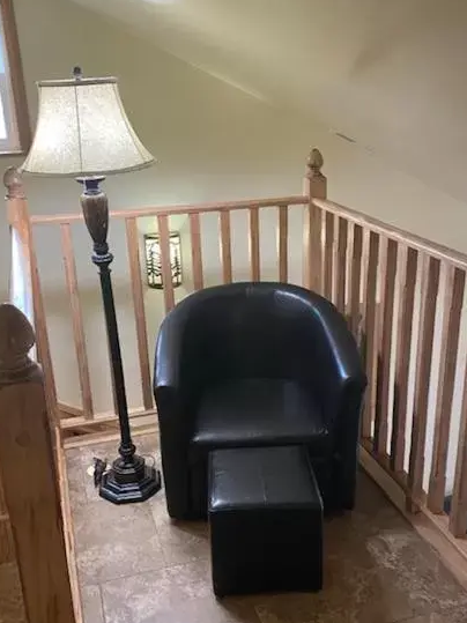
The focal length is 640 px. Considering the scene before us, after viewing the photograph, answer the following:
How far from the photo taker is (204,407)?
2.34m

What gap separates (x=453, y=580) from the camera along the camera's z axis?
6.66 feet

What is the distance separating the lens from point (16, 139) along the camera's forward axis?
388 cm

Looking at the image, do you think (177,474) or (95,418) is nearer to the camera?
(177,474)

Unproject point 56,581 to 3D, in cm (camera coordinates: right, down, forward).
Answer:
(-36, 55, 129)

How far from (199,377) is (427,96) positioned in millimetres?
1324

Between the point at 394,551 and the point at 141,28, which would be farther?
the point at 141,28

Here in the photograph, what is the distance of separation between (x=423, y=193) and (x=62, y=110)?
2.99 m

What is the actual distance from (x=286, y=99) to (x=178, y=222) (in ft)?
3.33

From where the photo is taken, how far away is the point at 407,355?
2.27m

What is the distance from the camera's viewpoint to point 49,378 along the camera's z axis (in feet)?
9.16

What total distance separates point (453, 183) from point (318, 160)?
37.6 inches

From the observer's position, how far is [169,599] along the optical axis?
79.0 inches

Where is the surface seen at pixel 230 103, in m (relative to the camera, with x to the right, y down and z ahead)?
(-0.02, -1.31, 4.04)

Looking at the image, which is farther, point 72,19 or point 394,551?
point 72,19

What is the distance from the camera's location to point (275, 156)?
416 cm

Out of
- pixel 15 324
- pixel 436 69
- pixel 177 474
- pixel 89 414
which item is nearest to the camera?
pixel 15 324

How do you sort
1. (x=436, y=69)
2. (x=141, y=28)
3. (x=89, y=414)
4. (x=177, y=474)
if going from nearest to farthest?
(x=436, y=69)
(x=177, y=474)
(x=89, y=414)
(x=141, y=28)

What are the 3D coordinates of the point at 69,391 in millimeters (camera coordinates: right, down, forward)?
(-1089, 532, 4250)

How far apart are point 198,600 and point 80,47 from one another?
3144mm

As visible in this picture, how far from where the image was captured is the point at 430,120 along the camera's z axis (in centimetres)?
241

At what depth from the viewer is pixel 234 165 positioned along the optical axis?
4.13 m

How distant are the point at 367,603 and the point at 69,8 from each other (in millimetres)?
3467
